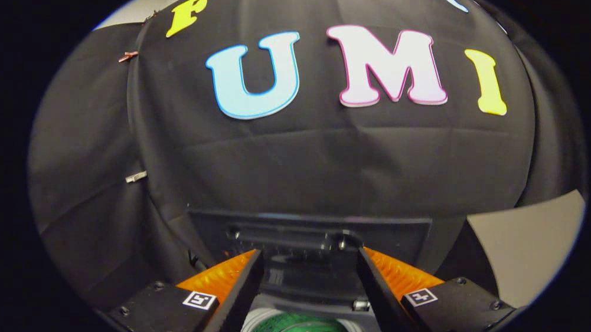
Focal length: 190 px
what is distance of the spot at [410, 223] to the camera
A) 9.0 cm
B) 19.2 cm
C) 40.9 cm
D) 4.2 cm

B) 19.2 cm

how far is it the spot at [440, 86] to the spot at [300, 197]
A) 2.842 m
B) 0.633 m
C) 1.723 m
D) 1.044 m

B) 0.633 m

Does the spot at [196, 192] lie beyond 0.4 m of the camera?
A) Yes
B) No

A) Yes

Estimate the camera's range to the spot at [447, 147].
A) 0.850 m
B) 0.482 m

B) 0.482 m

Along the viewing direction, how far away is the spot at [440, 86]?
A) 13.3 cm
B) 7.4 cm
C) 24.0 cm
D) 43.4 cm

D) 43.4 cm

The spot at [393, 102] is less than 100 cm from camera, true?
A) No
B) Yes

B) Yes

